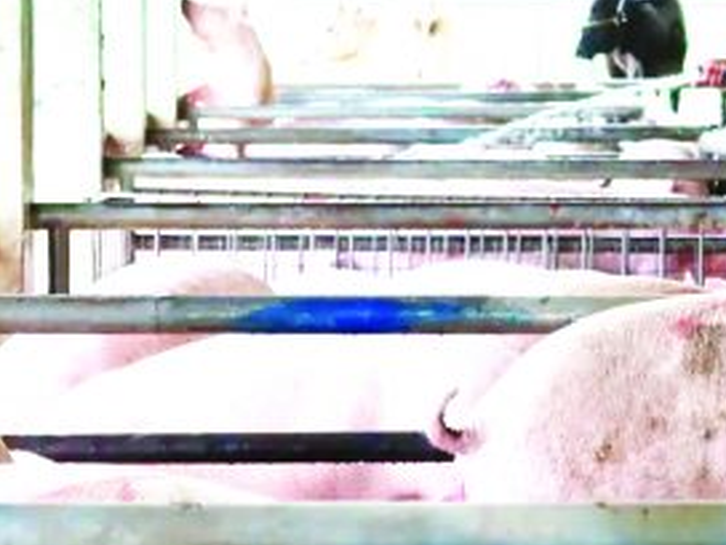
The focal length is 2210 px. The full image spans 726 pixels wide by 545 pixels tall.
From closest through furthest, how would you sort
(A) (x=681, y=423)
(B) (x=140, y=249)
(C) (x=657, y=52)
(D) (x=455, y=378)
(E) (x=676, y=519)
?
(E) (x=676, y=519) < (A) (x=681, y=423) < (D) (x=455, y=378) < (B) (x=140, y=249) < (C) (x=657, y=52)

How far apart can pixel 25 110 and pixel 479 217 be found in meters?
1.38

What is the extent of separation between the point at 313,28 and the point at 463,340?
13945 mm

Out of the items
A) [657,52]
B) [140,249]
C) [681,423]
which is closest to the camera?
[681,423]

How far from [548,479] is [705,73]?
12.7ft

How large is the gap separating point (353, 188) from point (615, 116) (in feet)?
14.3

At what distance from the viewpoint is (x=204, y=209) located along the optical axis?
460cm

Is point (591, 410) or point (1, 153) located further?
point (1, 153)

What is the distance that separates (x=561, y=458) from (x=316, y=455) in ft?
1.27

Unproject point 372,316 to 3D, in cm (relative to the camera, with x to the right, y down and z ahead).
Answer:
(1, 6, 327)

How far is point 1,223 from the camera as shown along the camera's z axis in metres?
5.37

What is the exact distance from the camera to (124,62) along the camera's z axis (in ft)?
27.8

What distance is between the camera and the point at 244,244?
6.05 metres

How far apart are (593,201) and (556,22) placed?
47.6 ft

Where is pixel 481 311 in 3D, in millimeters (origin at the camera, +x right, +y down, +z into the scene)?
(177, 58, 3296)

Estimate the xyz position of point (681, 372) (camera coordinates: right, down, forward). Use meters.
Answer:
(0.47, 0.15, 3.25)

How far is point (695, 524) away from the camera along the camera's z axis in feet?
5.48

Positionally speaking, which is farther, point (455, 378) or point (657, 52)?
point (657, 52)

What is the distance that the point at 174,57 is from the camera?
975cm

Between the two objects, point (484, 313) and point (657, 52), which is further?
point (657, 52)

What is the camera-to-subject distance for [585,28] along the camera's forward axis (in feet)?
40.6

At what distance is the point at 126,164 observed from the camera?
6.49m

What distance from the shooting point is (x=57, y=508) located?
1.71 metres
